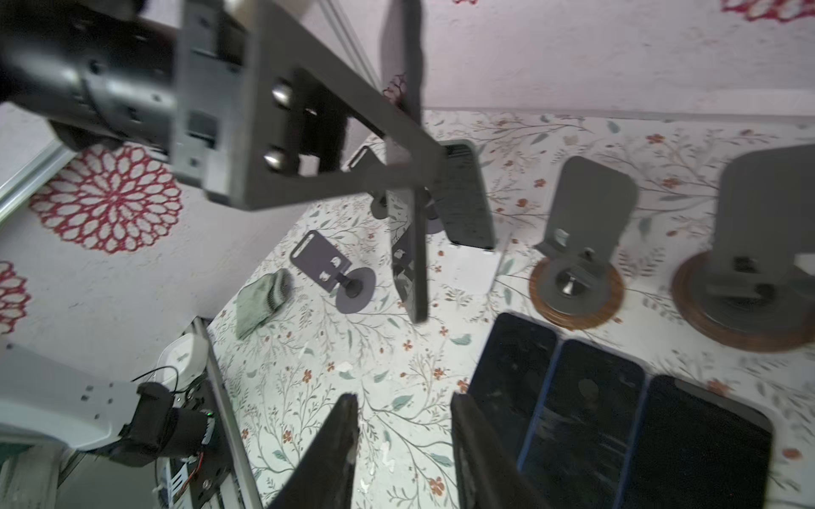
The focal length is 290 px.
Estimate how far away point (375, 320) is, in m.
0.441
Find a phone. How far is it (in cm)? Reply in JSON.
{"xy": [467, 199], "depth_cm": 33.0}
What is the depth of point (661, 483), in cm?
22.0
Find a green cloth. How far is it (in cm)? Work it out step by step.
Pixel: (262, 301)
Edge pixels: (235, 319), (291, 278)
Size in the image = sqrt((291 - 235)^2 + (319 - 278)^2) = 69 px
Actual size ≈ 13.7 cm
Depth = focal length * actual size / size in the image = 290 * 13.7 / 69 = 57.6 cm
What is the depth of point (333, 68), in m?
0.101
